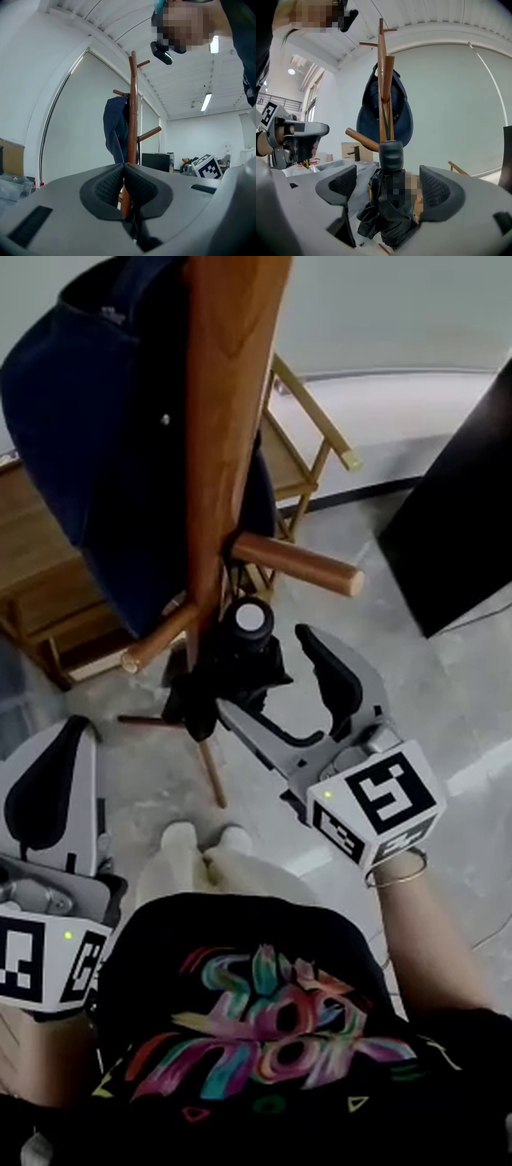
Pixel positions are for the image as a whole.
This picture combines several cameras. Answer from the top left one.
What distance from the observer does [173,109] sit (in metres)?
3.267

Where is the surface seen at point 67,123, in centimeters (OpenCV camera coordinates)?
(-66.9, -4.6, 69.7)

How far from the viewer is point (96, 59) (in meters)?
1.004

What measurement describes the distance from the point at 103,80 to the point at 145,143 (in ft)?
6.131

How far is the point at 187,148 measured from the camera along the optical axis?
311.6cm

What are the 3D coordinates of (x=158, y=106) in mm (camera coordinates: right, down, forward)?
(1255, -859, 2912)

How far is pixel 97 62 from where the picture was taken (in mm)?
1033

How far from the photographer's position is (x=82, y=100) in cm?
85.1

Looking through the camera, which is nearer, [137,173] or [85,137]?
[137,173]

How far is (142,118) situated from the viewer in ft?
6.845

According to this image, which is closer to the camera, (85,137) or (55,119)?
(55,119)

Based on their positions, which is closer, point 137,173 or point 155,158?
point 137,173

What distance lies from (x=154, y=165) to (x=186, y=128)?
141.99 inches

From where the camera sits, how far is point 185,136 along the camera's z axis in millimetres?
3305

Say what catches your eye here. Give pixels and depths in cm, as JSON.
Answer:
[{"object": "wooden coat stand", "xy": [133, 114], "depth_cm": 26.5}]

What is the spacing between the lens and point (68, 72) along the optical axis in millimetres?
676

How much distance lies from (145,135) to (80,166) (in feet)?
3.033

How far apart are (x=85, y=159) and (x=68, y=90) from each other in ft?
2.886
